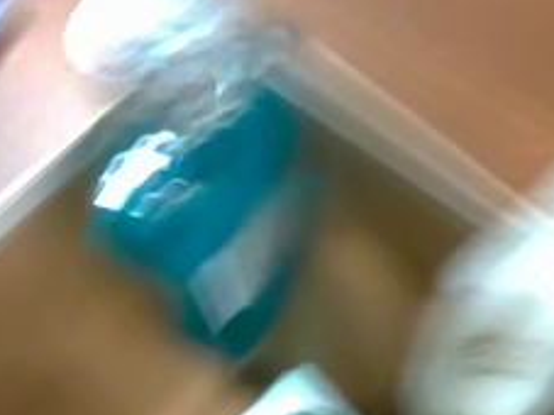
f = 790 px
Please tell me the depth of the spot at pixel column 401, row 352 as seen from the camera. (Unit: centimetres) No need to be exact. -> Depth: 33 centimetres.
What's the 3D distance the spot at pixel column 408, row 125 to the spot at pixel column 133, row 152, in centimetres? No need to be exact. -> roughly 19 centimetres
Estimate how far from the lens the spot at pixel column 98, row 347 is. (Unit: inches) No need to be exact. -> 14 inches or so.
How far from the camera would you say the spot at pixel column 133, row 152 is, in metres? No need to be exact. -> Roughly 0.23 metres from the viewpoint.
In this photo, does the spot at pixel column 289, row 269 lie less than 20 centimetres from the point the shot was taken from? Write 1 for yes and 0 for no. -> 0
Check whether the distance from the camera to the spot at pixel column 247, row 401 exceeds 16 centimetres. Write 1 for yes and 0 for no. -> 1
